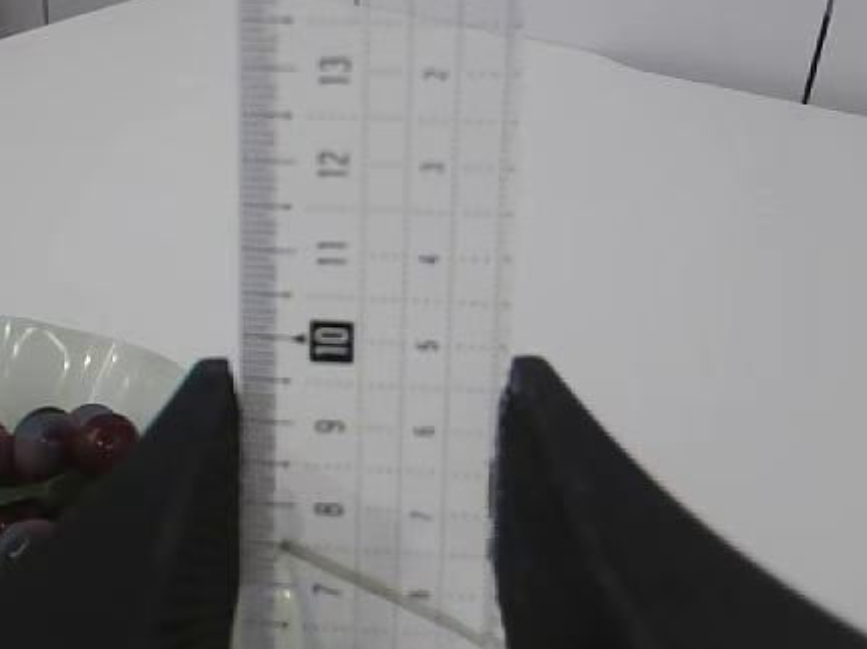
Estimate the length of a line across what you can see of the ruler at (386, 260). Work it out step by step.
Physical size ≈ 2.9 cm
Edge pixels: (242, 260), (509, 260)
Size in pixels = 509 - 242 = 267 px
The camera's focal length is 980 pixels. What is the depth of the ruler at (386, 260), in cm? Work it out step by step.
Distance = focal length × physical size / size in pixels = 980 × 2.9 / 267 = 10.6 cm
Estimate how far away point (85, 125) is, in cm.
65.4
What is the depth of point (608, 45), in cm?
82.4
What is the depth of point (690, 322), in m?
0.469
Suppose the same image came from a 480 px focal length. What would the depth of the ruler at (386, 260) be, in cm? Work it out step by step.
Distance = focal length × physical size / size in pixels = 480 × 2.9 / 267 = 5.2 cm
